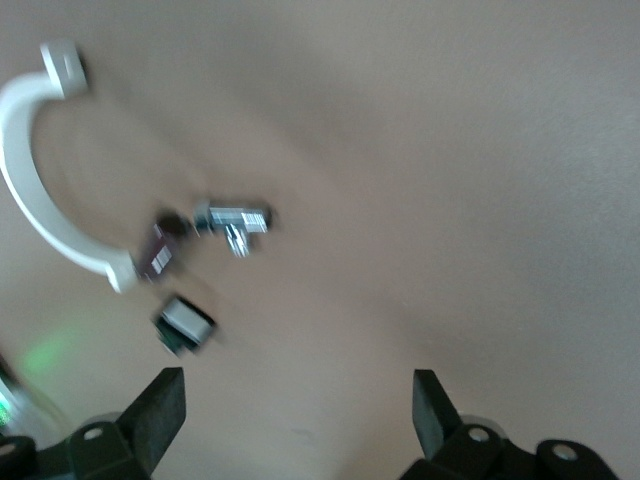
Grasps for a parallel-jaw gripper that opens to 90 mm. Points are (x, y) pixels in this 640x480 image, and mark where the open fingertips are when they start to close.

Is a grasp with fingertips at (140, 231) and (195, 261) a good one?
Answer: Yes

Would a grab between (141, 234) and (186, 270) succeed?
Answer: Yes

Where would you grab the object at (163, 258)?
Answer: [[144, 228], [192, 260]]

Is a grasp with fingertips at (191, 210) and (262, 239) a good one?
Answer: Yes

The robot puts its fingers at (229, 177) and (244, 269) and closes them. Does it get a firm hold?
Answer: Yes

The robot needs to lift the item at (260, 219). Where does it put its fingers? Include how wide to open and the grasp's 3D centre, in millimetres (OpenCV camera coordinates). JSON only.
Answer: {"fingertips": [[234, 191], [242, 258]], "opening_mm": 59, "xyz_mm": [-67, -14, 308]}

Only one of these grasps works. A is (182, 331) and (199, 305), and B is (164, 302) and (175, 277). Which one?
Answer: A

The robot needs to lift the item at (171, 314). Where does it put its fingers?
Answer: [[164, 294], [220, 336]]

